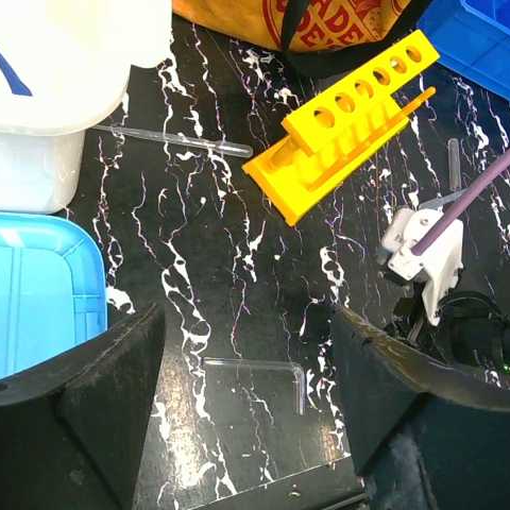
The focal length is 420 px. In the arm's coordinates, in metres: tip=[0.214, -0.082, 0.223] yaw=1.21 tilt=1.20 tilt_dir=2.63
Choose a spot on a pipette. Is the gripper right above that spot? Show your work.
Pipette: at (224, 148)
Where the gripper would land: (148, 354)
Error right in the picture ≈ 0.056 m
Error up in the picture ≈ 0.205 m
Picture right, in the arm's axes = (cos(yaw), sin(yaw)) = (cos(1.21), sin(1.21)) = (0.353, 0.936)
Picture up, in the arm's axes = (-sin(yaw), cos(yaw)) = (-0.936, 0.353)
Move = error right · picture right + error up · picture up = 0.056 · (0.353, 0.936) + 0.205 · (-0.936, 0.353) = (-0.172, 0.125) m
Target = tip + move = (0.214, -0.082) + (-0.172, 0.125) = (0.042, 0.043) m
Distance to move = √((-0.172)² + 0.125²) = 0.213 m
Lined up (within 0.02 m)? 0.213 ≥ 0.02, so no
